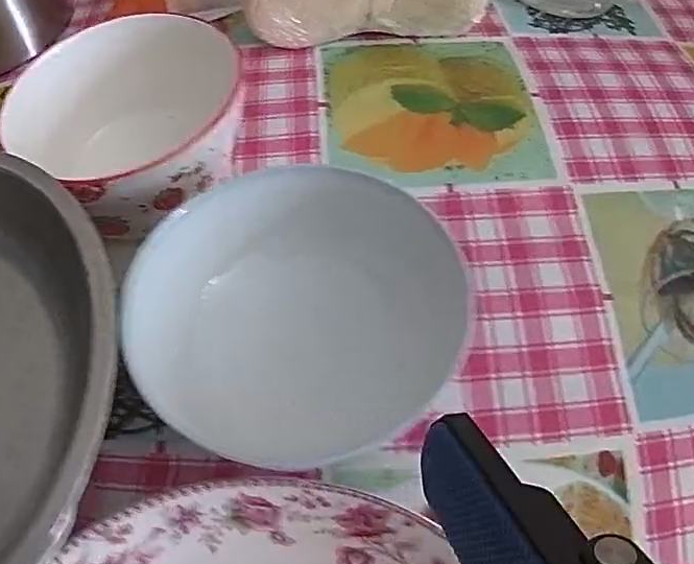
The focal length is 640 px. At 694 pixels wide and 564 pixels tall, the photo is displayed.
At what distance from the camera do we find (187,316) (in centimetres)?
22.6

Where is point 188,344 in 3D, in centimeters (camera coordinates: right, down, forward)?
(-5.6, 2.2, 22.1)

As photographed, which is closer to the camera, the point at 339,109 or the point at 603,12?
the point at 339,109

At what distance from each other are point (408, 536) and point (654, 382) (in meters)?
0.12

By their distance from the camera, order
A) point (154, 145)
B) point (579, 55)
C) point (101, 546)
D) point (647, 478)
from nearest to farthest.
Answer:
point (101, 546)
point (647, 478)
point (154, 145)
point (579, 55)

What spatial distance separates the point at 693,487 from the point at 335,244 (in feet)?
0.57

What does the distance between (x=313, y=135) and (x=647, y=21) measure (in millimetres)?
260

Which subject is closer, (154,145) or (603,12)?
(154,145)

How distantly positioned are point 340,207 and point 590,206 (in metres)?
0.13

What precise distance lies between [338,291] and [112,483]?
0.11m

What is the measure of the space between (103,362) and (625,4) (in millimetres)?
410

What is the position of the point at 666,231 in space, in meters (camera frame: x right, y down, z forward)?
(0.157, -0.021, 0.282)

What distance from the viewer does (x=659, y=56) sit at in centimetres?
35.5

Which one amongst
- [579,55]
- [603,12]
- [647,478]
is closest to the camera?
[647,478]

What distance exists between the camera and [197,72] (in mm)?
293

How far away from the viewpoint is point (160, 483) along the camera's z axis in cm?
22.1

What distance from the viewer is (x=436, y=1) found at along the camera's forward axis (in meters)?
0.34

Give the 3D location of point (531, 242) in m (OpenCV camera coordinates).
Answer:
(0.084, -0.016, 0.281)

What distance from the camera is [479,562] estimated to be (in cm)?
9.7

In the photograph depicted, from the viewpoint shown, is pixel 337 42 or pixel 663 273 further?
pixel 337 42

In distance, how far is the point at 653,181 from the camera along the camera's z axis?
0.976ft

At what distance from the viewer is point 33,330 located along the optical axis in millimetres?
220

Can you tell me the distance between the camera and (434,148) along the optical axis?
1.021ft
